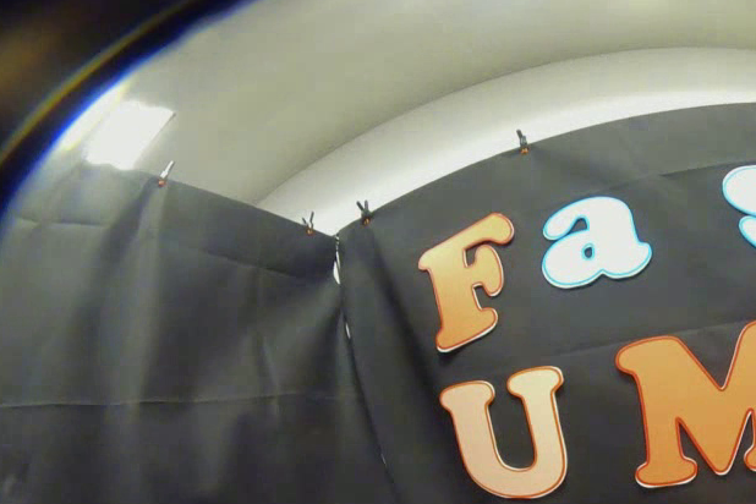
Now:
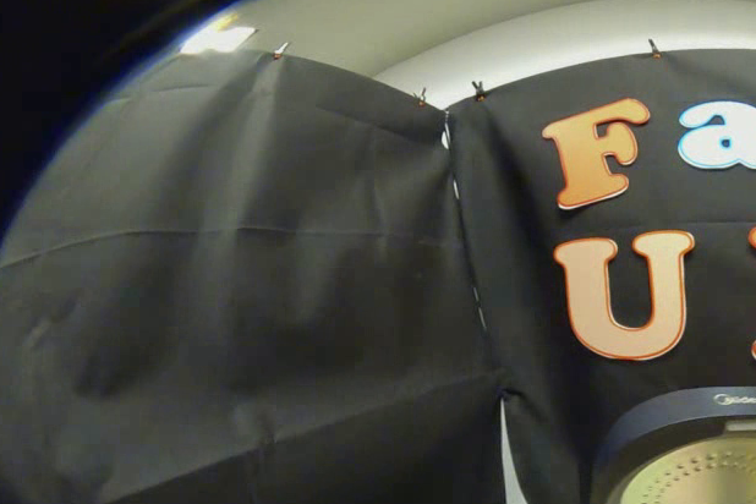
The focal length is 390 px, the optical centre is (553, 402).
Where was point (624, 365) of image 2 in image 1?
[520, 503]
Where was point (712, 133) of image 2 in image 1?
[575, 243]
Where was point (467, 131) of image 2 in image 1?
[355, 261]
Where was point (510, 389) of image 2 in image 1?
out of view
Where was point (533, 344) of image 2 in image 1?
[440, 484]
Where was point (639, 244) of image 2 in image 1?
[512, 384]
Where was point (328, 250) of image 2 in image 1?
[225, 415]
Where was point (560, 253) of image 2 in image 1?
[445, 399]
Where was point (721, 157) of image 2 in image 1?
[584, 270]
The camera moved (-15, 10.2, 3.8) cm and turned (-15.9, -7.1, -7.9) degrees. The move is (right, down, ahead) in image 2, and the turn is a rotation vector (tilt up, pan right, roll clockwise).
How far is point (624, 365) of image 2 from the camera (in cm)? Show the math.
In image 1: (520, 503)
Lens distortion: too large to triangulate
Estimated depth ≈ 88.8 cm
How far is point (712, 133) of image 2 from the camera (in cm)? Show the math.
In image 1: (575, 243)
Lens distortion: too large to triangulate
Estimated depth ≈ 61.6 cm
